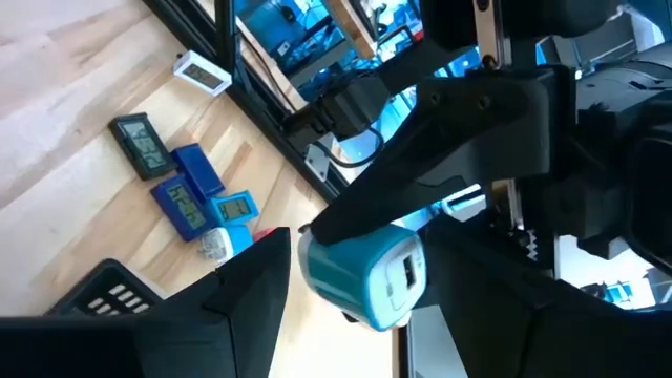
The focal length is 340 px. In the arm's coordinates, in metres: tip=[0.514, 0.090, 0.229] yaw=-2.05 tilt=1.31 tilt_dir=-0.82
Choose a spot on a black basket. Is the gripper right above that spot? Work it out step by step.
Black basket: pixel (110, 294)
Where the gripper would land: (366, 245)
Gap right in the image ≈ -0.006 m
Gap up in the image ≈ 0.046 m (measured in the arm's xy plane; from this camera angle, the point appears below the landing spot)
Image right, in the arm's axes = (cos(yaw), sin(yaw)) = (cos(-2.05), sin(-2.05)) = (-0.461, -0.887)
Image up, in the arm's axes = (-sin(yaw), cos(yaw)) = (0.887, -0.461)
Move = gap right * image right + gap up * image up = -0.006 * (-0.461, -0.887) + 0.046 * (0.887, -0.461) = (0.044, -0.016) m
Target = tip + move = (0.514, 0.090) + (0.044, -0.016) = (0.558, 0.074) m
Length of the move = sqrt(0.044^2 + (-0.016)^2) = 0.047 m
Lined up (within 0.02 m)? 0.047 >= 0.02, so no
